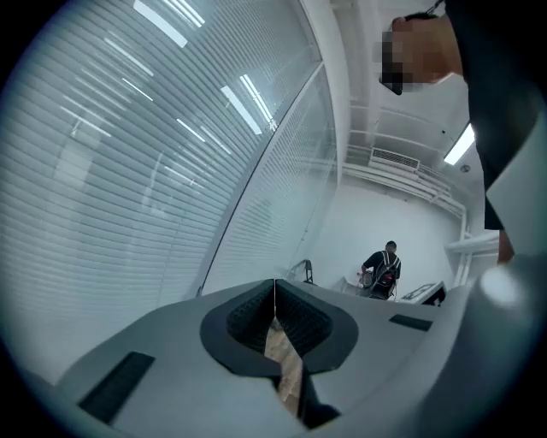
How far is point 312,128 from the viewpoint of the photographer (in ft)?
2.460

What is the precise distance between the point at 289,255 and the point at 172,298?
99.3cm

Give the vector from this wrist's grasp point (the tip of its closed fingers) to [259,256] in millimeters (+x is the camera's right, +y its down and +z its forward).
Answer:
(-97, 162, 612)

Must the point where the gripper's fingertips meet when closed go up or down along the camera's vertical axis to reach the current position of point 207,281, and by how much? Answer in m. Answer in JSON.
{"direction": "down", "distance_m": 0.195}

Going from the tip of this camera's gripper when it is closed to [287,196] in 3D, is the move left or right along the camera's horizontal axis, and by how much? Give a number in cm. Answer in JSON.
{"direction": "right", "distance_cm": 6.9}

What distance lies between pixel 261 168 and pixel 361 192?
2.600 metres

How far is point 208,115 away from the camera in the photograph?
26.2cm

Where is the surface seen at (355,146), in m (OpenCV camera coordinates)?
(1.609, -1.432, 2.119)

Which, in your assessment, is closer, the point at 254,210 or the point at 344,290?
the point at 254,210

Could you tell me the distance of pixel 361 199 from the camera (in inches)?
89.88

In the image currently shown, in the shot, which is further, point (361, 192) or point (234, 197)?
point (361, 192)

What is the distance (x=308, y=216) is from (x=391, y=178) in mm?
1946

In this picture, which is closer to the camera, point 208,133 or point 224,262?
point 208,133

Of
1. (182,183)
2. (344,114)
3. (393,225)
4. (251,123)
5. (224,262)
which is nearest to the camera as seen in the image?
(182,183)

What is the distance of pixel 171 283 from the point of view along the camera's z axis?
1.048 ft

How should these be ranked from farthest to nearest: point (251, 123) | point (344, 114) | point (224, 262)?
point (344, 114) → point (224, 262) → point (251, 123)

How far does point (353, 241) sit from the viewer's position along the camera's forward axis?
2158 mm

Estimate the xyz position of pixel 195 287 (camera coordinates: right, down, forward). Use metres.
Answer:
(-0.296, 0.255, 0.403)

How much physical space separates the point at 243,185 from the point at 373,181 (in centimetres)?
293.8

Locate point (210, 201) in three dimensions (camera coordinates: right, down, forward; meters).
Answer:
(-0.196, -0.053, 0.369)

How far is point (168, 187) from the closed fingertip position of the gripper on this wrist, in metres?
0.327

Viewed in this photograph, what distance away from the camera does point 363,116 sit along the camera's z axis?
5.203ft

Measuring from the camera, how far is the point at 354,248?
2126 millimetres

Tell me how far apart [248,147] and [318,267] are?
7.665ft

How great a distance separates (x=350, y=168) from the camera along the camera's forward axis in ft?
7.106

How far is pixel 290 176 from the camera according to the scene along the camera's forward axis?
71.0 cm

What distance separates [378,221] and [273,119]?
261.4 cm
